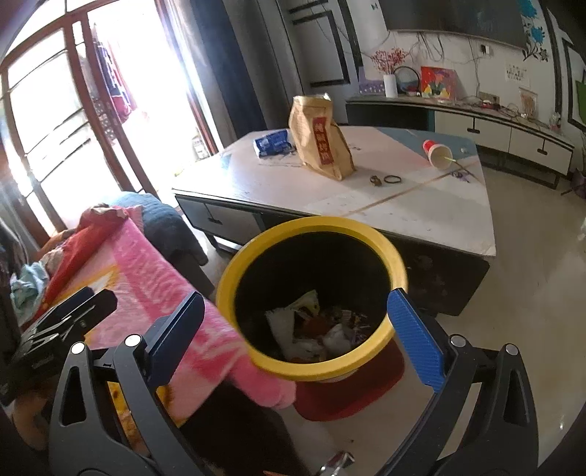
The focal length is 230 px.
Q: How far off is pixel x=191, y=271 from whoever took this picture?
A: 81.5 centimeters.
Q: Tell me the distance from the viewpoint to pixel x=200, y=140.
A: 266.4 centimeters.
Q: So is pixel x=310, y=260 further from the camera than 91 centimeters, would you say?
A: No.
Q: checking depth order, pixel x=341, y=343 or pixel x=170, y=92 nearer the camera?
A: Pixel x=341, y=343.
